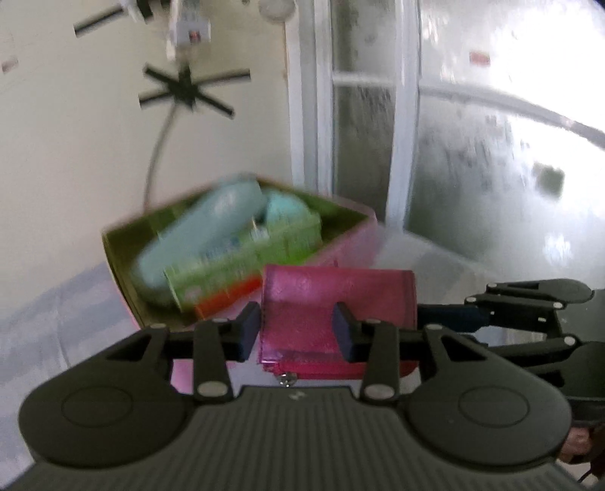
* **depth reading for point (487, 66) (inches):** 11.5
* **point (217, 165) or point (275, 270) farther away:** point (217, 165)
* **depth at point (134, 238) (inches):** 16.4
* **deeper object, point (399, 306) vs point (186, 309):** point (186, 309)
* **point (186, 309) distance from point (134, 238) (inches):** 8.7
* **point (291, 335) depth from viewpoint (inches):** 5.7
